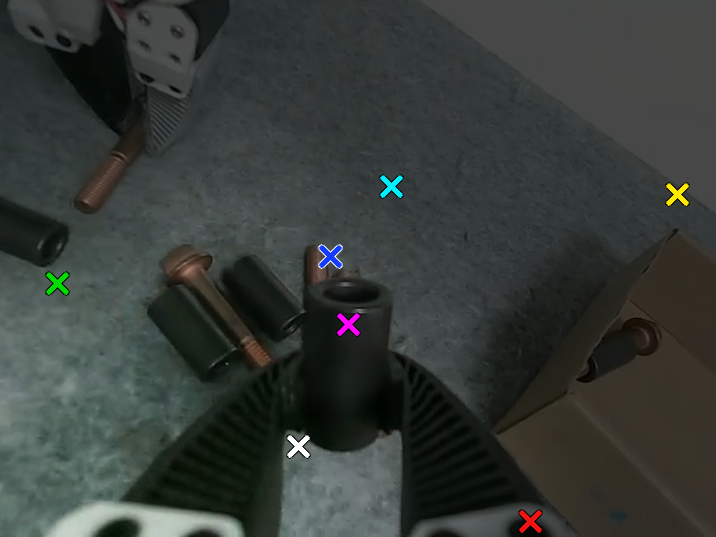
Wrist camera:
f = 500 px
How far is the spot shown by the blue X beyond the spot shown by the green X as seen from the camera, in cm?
5 cm
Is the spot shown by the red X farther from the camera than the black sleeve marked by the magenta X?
No
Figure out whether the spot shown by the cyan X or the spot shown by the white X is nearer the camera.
The spot shown by the white X
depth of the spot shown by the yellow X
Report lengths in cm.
39 cm
